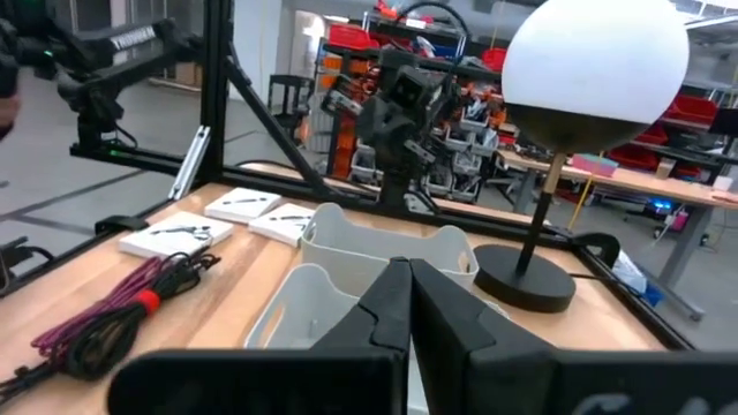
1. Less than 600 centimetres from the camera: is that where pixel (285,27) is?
Yes
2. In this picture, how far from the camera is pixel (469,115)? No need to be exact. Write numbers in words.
Two hundred eleven centimetres
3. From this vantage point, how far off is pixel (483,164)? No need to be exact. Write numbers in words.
Two hundred twenty-three centimetres
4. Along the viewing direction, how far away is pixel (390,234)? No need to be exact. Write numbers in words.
Forty-nine centimetres
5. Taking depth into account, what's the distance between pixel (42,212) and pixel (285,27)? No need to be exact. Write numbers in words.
Three hundred fifty-eight centimetres
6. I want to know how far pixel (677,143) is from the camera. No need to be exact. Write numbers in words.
Three hundred thirty-one centimetres
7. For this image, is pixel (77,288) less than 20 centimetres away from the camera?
No
